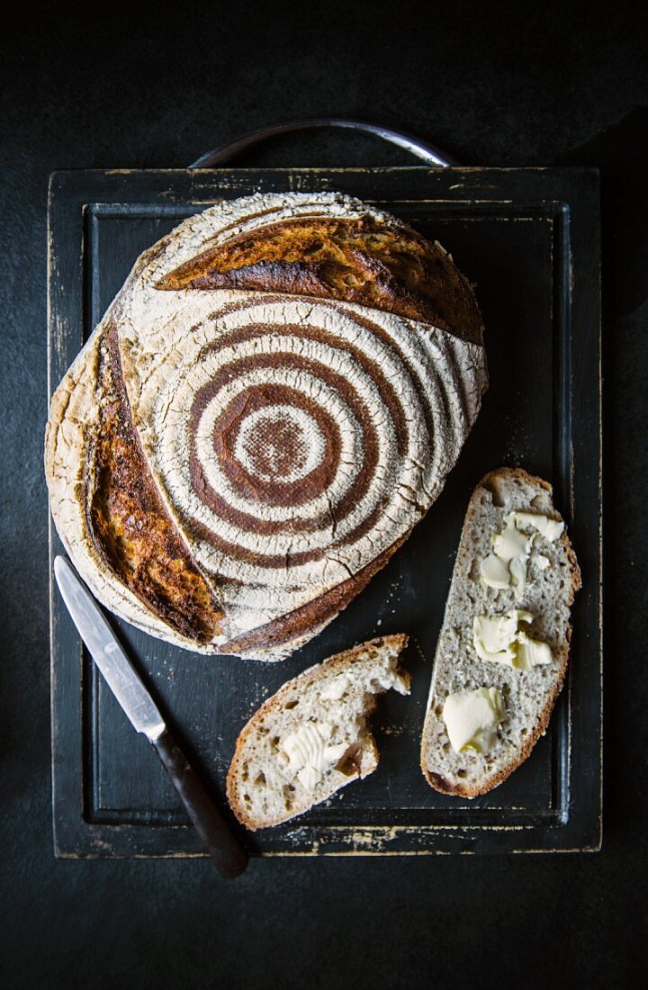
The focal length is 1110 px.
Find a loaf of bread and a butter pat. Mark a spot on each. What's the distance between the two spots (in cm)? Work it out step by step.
Loaf of bread: pixel (263, 418), depth ≈ 58.0 cm
Butter pat: pixel (508, 641), depth ≈ 65.4 cm
Offset across the image ≈ 18.8 cm
Depth offset = 65.4 - 58.0 = 7.4 cm
Total distance = √(offset across the image² + depth offset²) = √(18.8² + 7.4²) = 20.2 cm
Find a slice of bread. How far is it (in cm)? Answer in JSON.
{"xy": [477, 672], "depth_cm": 66.8}
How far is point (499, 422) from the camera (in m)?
0.67
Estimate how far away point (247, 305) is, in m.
0.58
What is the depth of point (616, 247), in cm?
69.3
